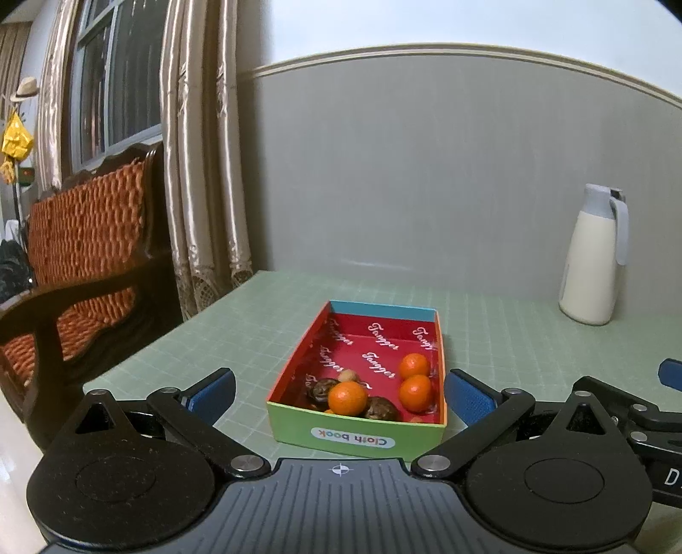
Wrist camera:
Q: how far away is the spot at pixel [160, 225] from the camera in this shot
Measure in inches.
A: 32.5 in
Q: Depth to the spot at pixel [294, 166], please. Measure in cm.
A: 77.4 cm
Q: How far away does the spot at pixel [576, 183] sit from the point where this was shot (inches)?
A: 20.9 in
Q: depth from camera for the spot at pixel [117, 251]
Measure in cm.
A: 85.1 cm
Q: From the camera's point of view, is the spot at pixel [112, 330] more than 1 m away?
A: no
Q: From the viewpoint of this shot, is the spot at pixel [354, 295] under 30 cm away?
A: no
